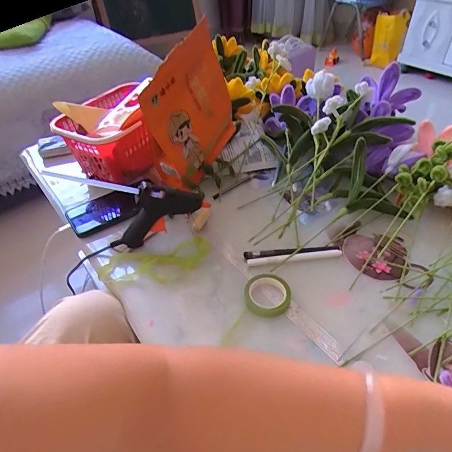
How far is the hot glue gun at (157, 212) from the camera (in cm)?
51.9
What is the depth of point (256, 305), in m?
0.450
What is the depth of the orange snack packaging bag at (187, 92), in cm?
58.5
